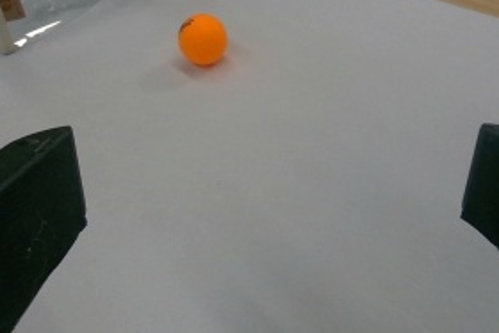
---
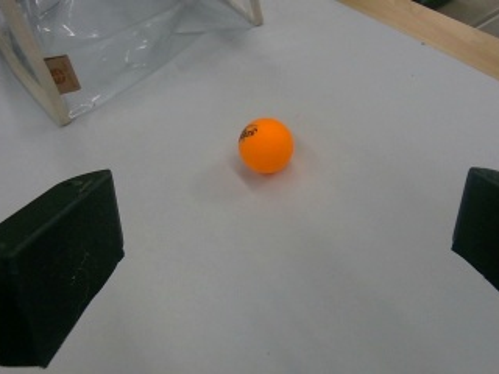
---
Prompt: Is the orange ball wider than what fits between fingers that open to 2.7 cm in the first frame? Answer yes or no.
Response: yes

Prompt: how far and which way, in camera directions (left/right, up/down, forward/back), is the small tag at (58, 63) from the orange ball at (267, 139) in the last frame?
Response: 16.6 cm left / 6.7 cm up / 3.7 cm forward

